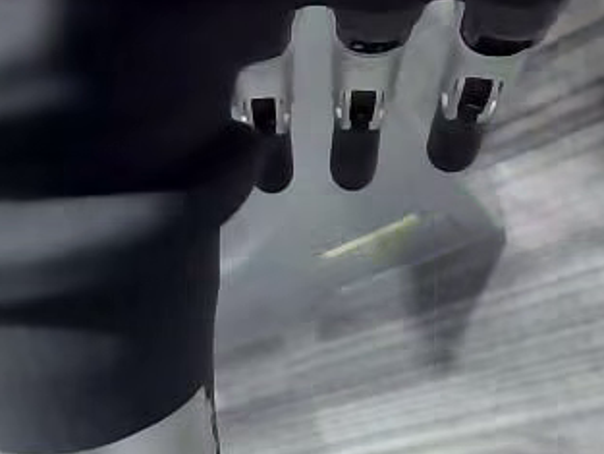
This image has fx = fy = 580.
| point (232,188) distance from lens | 74 mm |
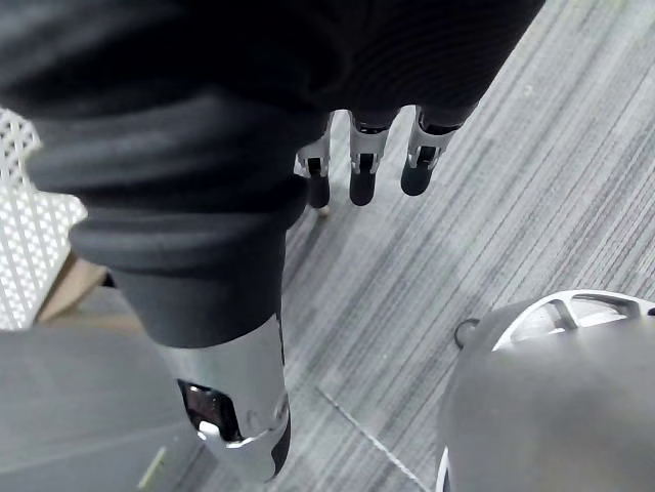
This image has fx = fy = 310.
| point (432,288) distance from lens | 581 mm |
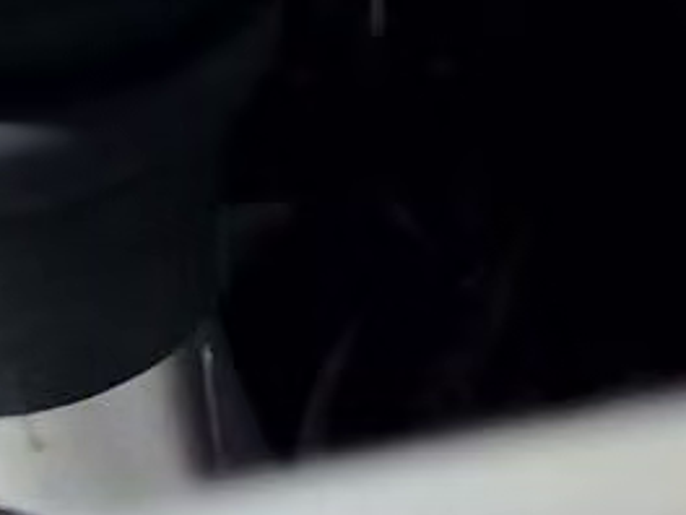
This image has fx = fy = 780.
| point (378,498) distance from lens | 112 mm |
